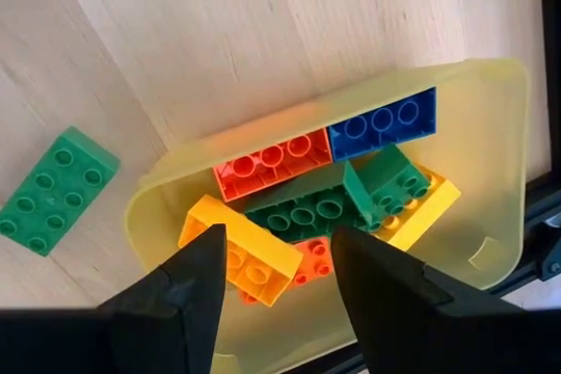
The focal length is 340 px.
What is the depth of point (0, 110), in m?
0.17
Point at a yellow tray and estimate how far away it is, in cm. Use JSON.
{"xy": [495, 156], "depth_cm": 17.6}
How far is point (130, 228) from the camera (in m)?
0.14
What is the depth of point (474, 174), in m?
0.20
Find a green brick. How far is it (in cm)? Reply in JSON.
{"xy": [53, 191], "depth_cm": 17.1}
